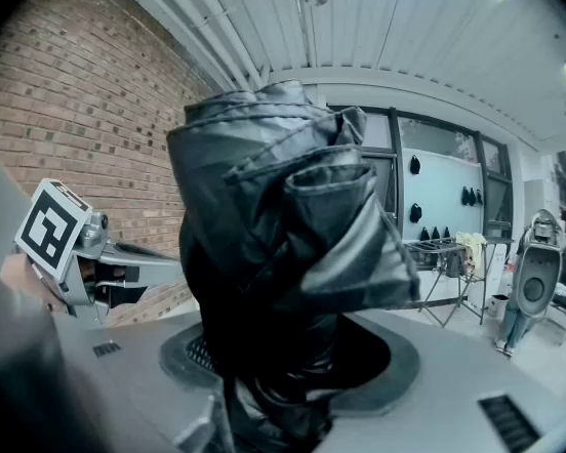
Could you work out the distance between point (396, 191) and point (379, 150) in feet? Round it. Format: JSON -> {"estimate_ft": 2}
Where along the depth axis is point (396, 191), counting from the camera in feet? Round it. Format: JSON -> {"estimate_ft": 5}
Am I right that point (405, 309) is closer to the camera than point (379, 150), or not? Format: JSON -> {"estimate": true}
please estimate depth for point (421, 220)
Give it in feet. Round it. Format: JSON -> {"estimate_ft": 5}
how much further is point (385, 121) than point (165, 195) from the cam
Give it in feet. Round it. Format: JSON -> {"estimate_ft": 2}
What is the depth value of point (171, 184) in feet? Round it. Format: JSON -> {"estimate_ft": 3}
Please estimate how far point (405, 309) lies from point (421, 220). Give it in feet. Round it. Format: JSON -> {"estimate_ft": 4}
